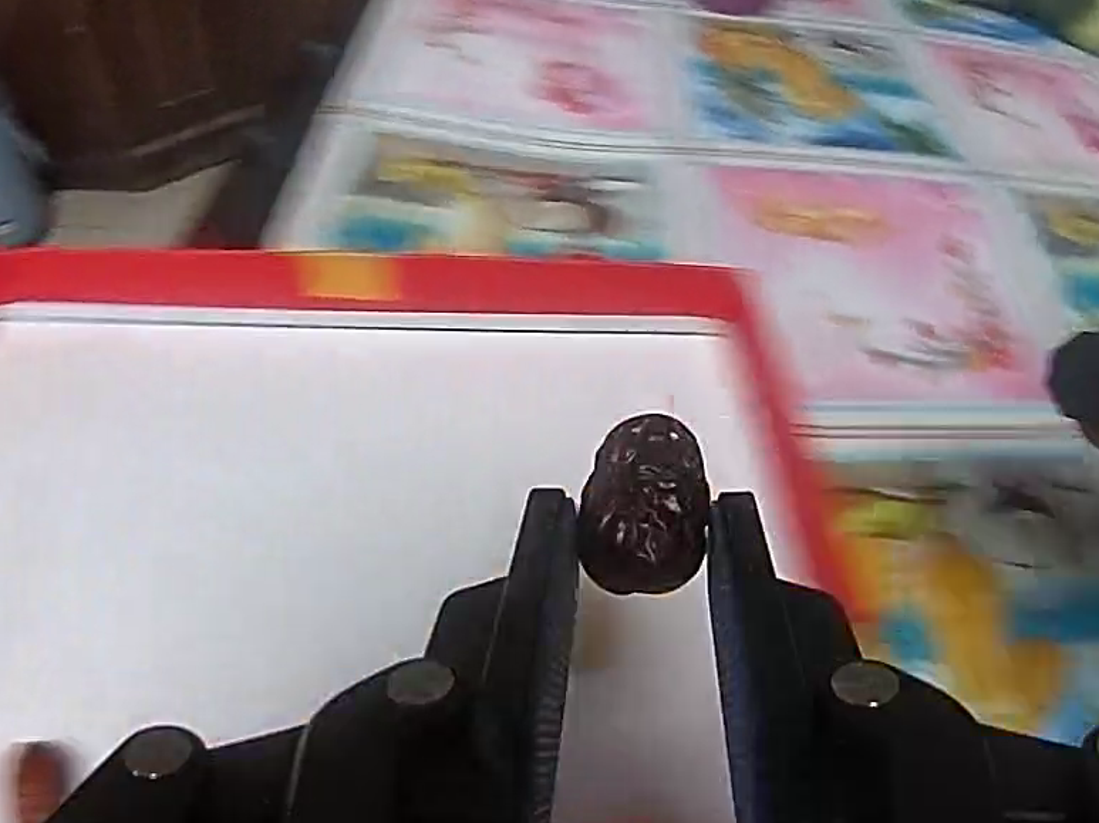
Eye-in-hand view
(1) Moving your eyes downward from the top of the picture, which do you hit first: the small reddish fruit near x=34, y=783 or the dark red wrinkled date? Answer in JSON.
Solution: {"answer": "the dark red wrinkled date"}
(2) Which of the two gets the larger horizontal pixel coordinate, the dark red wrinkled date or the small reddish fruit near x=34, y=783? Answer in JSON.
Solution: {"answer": "the dark red wrinkled date"}
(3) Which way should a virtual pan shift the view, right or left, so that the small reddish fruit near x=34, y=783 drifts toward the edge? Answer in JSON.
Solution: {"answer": "right"}
